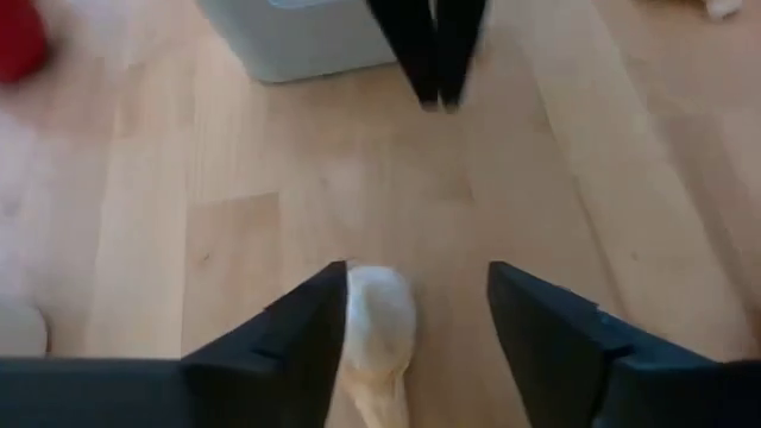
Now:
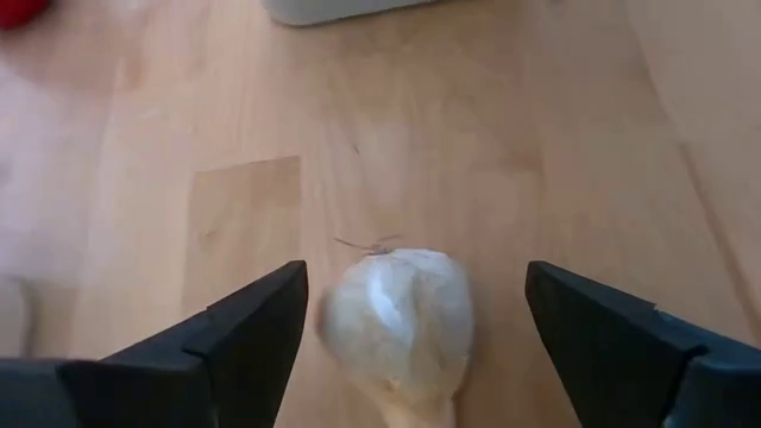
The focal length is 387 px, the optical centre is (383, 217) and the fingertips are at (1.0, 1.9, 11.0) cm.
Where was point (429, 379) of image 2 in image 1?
[382, 363]
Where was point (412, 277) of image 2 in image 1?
[369, 287]
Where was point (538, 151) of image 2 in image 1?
[467, 183]
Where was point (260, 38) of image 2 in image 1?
[242, 92]
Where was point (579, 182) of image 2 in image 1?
[498, 208]
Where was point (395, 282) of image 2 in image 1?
[357, 290]
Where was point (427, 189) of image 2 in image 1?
[382, 216]
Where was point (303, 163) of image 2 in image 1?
[282, 197]
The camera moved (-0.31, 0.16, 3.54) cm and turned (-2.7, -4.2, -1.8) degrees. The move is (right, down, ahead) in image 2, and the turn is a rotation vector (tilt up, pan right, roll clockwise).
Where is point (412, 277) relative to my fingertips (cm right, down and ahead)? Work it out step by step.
In image 1: (369, 287)
Lens distortion: small
With the camera's turn undone = (369, 287) rotated by (2.7, 4.2, 1.8) degrees = (395, 268)
Parallax in x = 395 - 412 = -17 px
Pixels from centre = 395 - 383 = 12 px
Depth = (focal length * move right - pixels from centre * move ahead) / parallax = (387 * (-0.31) - 12 * 3.54) / (-17) = (-119.97 - 42.48) / (-17) = -162.45 / (-17) = 9.6 cm
Right of the camera = (x - centre x) * depth / focal length = (412 - 383) * 9.6 / 387 = 0.7 cm
Down from the camera = (y - centre y) * depth / focal length = (277 - 217) * 9.6 / 387 = 1.5 cm
Offset = (right, down, depth) - fingertips = (0.7, 1.5, 9.6) - (1.0, 1.9, 11.0) = (-0.3, -0.4, -1.4) cm
Would closing now pinch that exact spot? yes
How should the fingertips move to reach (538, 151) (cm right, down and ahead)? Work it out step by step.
In image 1: (467, 183)
Lens distortion: small
With the camera's turn undone = (467, 183) rotated by (2.7, 4.2, 1.8) degrees = (499, 167)
Parallax in x = 499 - 538 = -39 px
Pixels from centre = 499 - 383 = 116 px
Depth = (focal length * move right - pixels from centre * move ahead) / parallax = (387 * (-0.31) - 116 * 3.54) / (-39) = (-119.97 - 410.64) / (-39) = -530.61 / (-39) = 13.6 cm
Right of the camera = (x - centre x) * depth / focal length = (538 - 383) * 13.6 / 387 = 5.4 cm
Down from the camera = (y - centre y) * depth / focal length = (151 - 217) * 13.6 / 387 = -2.3 cm
Offset = (right, down, depth) - fingertips = (5.4, -2.3, 13.6) - (1.0, 1.9, 11.0) = (4.4, -4.2, 2.6) cm
Would closing now pinch that exact spot? no
